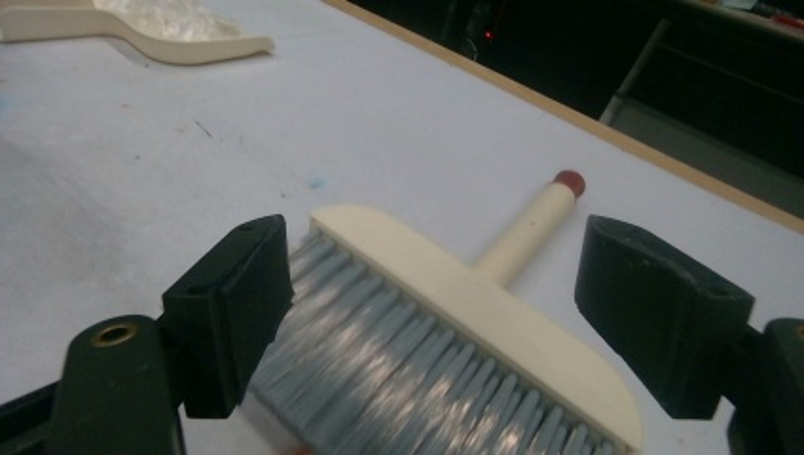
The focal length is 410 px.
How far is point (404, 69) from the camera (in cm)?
41.1
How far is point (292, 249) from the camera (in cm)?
20.5
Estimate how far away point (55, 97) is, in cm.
25.3
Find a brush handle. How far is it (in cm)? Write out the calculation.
Position in the image: (509, 253)
Edge pixels: (518, 214), (546, 240)
Span in pixels = √((546 - 518)² + (240 - 214)²) = 38 px
Real span ≈ 2.2 cm
Depth = focal length × real span / span in pixels = 410 × 2.2 / 38 = 23.7 cm
